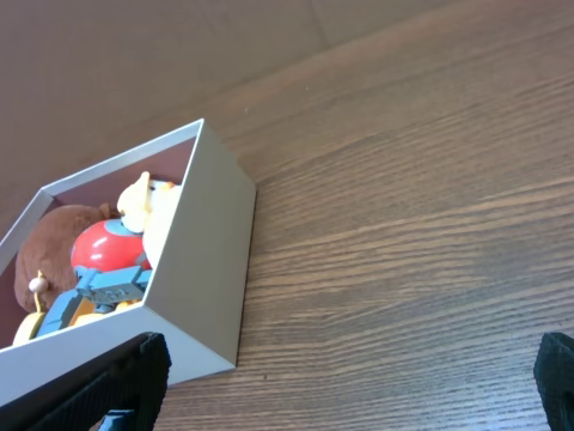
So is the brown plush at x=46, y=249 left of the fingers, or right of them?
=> left
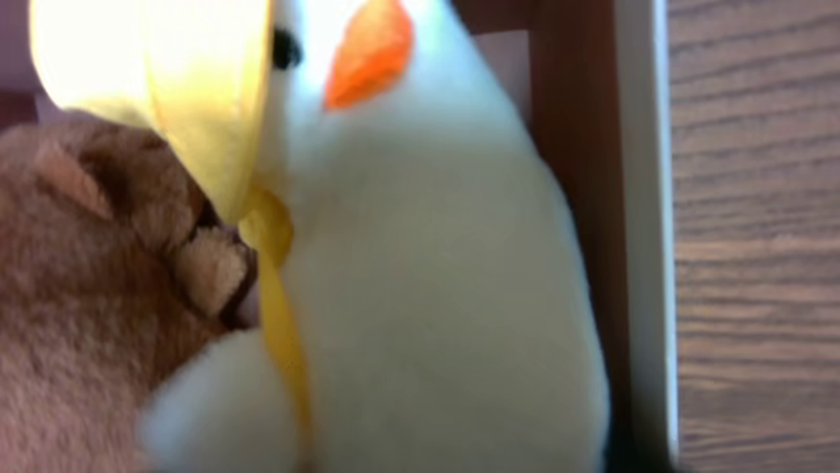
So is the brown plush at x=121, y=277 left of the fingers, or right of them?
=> left
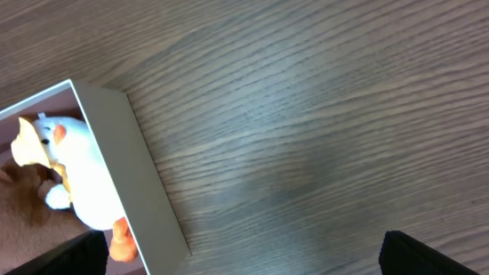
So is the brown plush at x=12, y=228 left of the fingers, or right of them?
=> left
